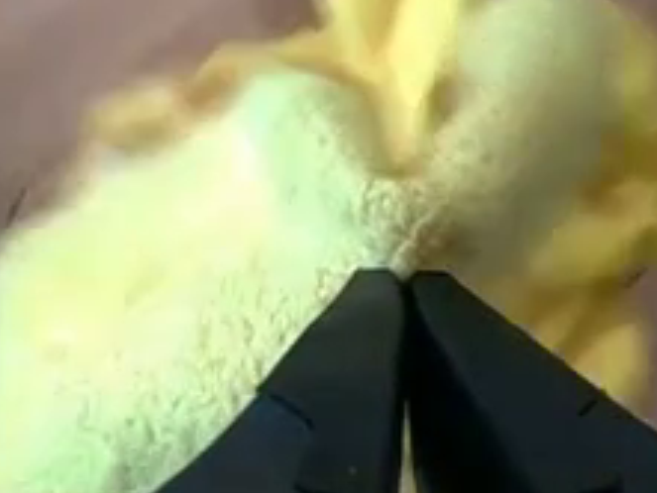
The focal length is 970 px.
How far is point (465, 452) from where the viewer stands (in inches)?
3.09

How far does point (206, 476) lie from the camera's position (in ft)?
0.211

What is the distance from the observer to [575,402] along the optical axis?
7.4 cm

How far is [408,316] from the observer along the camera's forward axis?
0.094 m

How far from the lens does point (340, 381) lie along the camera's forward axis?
7.8 centimetres

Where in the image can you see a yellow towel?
[260,250]

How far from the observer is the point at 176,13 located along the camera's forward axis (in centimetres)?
46.0

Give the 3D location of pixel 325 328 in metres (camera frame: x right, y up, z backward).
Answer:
(0.000, -0.007, -0.089)

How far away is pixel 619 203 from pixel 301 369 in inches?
11.06

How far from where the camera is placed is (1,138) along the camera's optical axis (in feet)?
1.417

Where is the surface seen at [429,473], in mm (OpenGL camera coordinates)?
(9, -21, -91)

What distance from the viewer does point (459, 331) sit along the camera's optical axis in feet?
0.290
